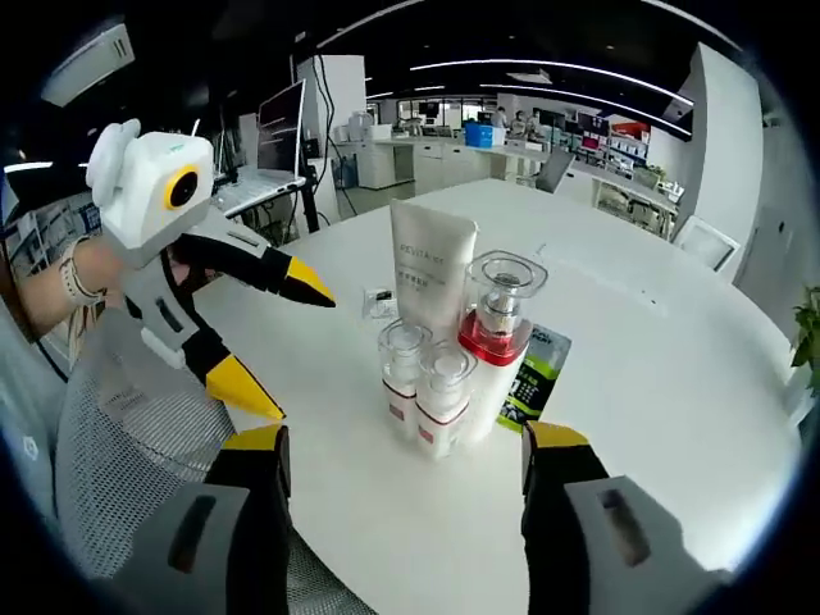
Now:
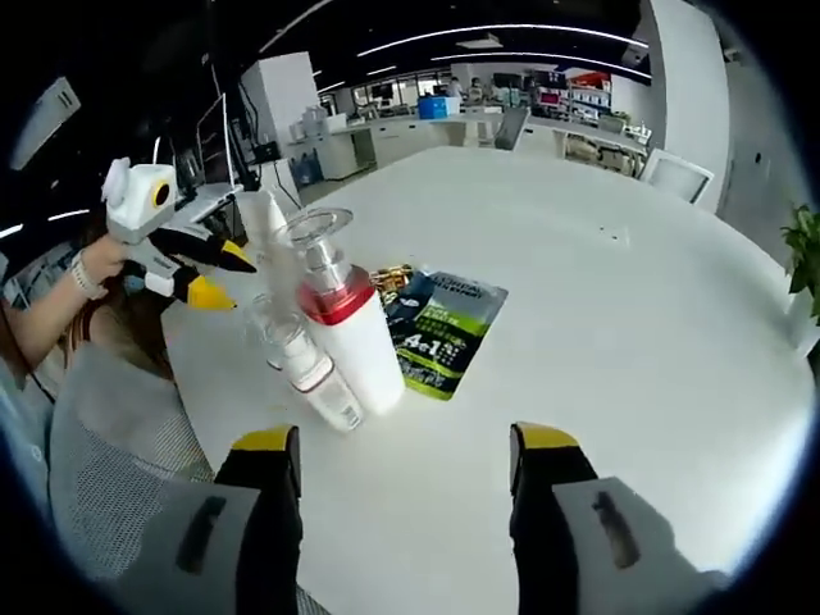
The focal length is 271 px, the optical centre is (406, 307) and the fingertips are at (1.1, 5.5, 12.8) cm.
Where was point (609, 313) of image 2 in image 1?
[648, 372]
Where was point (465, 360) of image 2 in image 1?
[541, 401]
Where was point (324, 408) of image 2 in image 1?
[445, 437]
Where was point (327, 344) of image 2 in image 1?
[484, 382]
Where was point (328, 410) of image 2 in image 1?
[446, 440]
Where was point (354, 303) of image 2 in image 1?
[520, 348]
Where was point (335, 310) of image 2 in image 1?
[507, 354]
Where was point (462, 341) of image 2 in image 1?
[537, 382]
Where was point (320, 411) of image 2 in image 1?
[438, 440]
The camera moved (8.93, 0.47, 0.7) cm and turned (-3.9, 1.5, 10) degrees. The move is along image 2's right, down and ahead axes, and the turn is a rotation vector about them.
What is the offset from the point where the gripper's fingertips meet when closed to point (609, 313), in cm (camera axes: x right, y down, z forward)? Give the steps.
Same point in image 1: (648, 372)
Lens distortion: too large to triangulate
Depth by eye ≈ 24.9 cm
Right of the camera ≈ 23.4 cm
Down from the camera ≈ 0.7 cm
Offset = (right, down, depth) - fingertips = (23.4, 0.7, 24.9) - (1.1, 5.5, 12.8) = (22.3, -4.8, 12.1) cm
Between the fingers? no
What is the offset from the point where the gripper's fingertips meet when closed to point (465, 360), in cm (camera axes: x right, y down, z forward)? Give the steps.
Same point in image 1: (541, 401)
Lens distortion: too large to triangulate
Depth by eye ≈ 24.1 cm
Right of the camera ≈ 5.4 cm
Down from the camera ≈ 4.9 cm
Offset = (right, down, depth) - fingertips = (5.4, 4.9, 24.1) - (1.1, 5.5, 12.8) = (4.3, -0.6, 11.3) cm
Between the fingers? no
